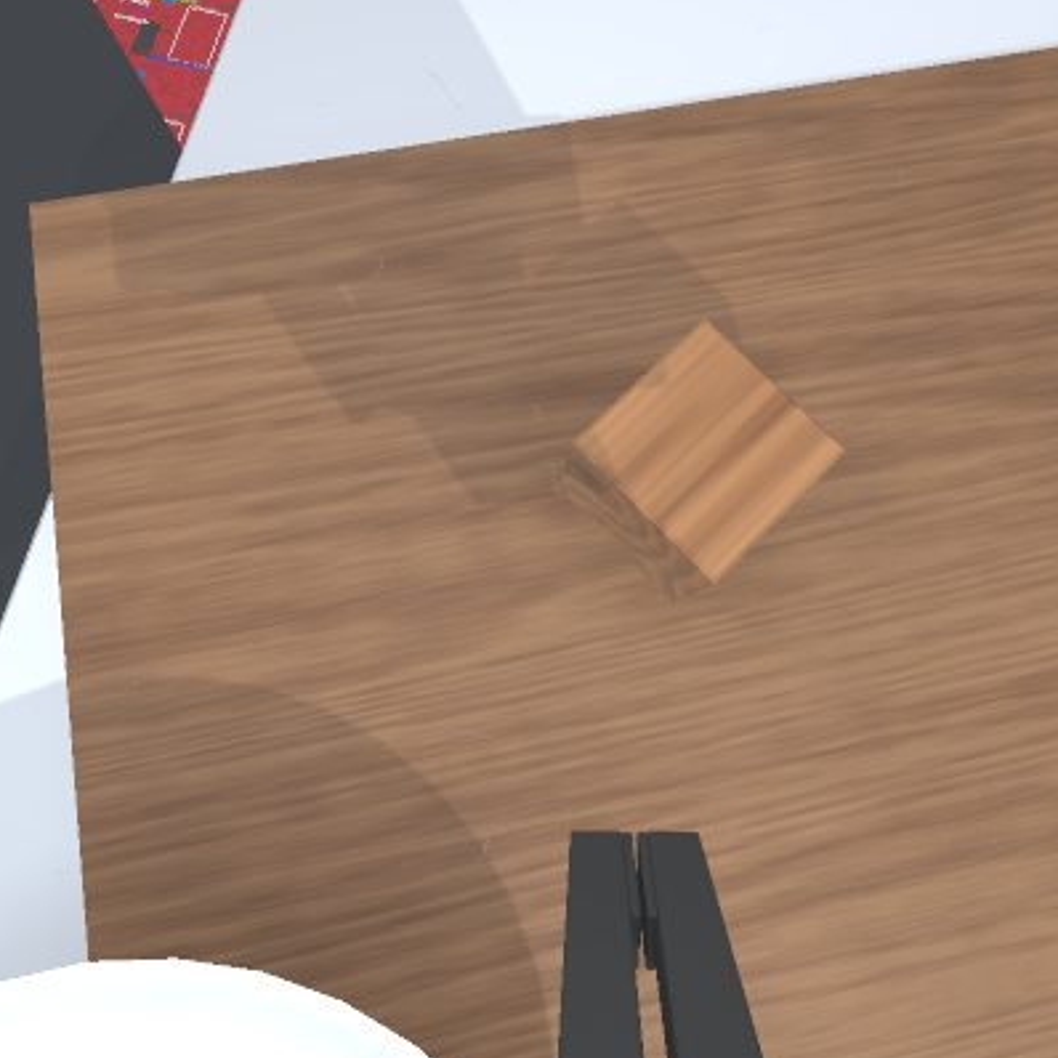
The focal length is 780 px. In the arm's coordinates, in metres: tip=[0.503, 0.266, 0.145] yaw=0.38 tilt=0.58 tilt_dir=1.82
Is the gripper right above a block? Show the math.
Block: at (695, 463)
Spot straight below the gripper: (589, 798)
Error right in the picture ≈ 0.019 m
Error up in the picture ≈ 0.071 m
Picture right, in the arm's axes = (cos(yaw), sin(yaw)) = (cos(0.38), sin(0.38)) = (0.929, 0.371)
Picture up, in the arm's axes = (-sin(yaw), cos(yaw)) = (-0.371, 0.929)
Move = error right × picture right + error up × picture up = 0.019 × (0.929, 0.371) + 0.071 × (-0.371, 0.929) = (-0.009, 0.073) m
Goal = tip + move = (0.503, 0.266) + (-0.009, 0.073) = (0.494, 0.339) m
Distance to move = √((-0.009)² + 0.073²) = 0.074 m
Lined up (within 0.02 m)? 0.074 ≥ 0.02, so no
